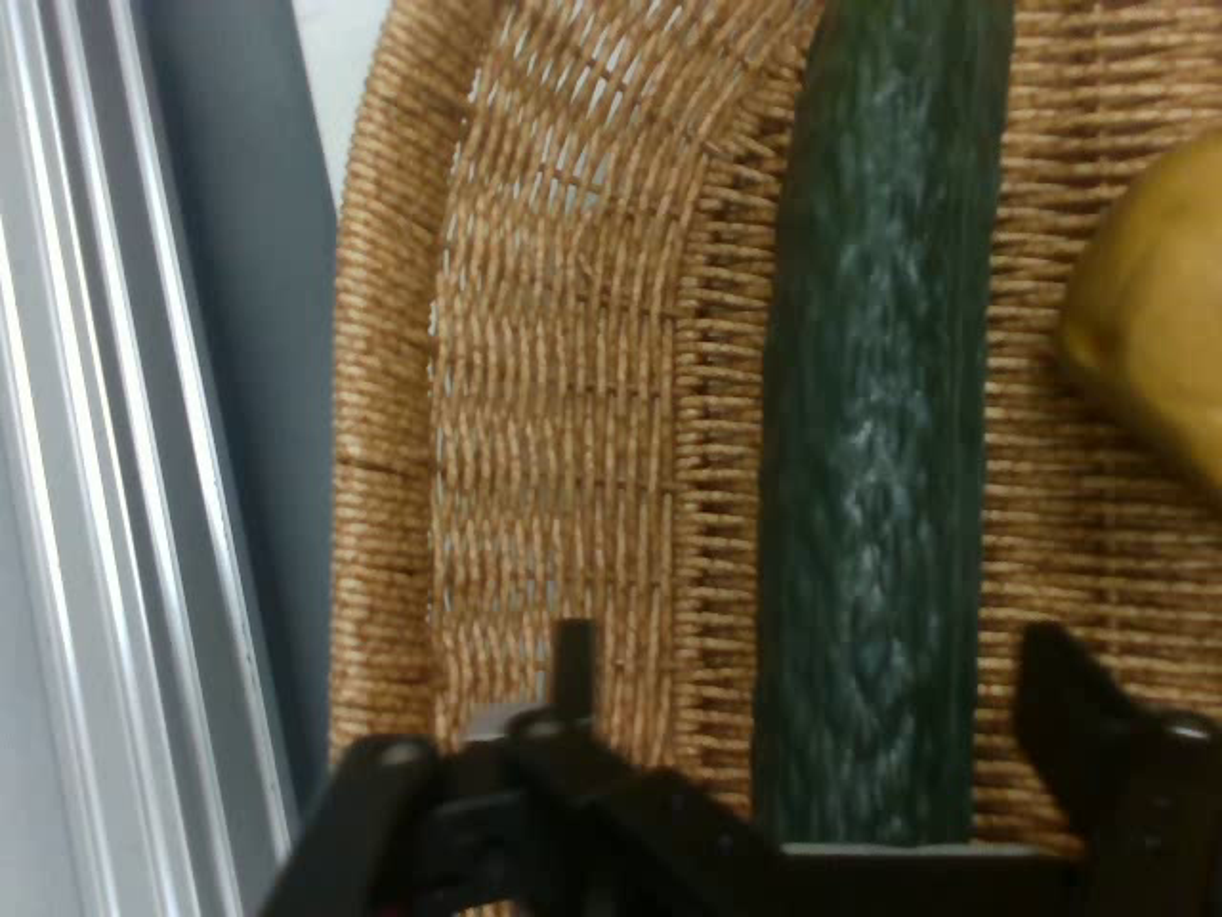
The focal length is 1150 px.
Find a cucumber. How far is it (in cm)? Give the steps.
Pixel: (871, 453)
Edge pixels: (765, 414), (982, 425)
Size in the image = √((982 − 765)² + (425 − 414)²) = 217 px
Real size ≈ 3.6 cm
Depth = focal length × real size / size in the image = 1150 × 3.6 / 217 = 19.1 cm
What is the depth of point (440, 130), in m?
0.23
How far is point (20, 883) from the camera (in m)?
0.44
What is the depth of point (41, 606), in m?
0.46
